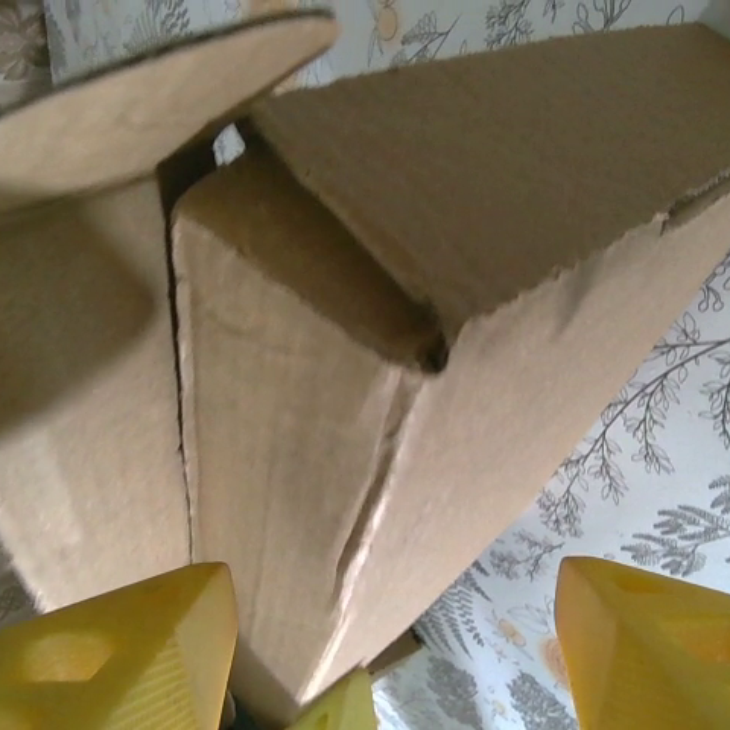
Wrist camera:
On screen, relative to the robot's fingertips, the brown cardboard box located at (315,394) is higher.
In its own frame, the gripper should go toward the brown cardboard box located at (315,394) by 0.010 m to the left and 0.038 m up.
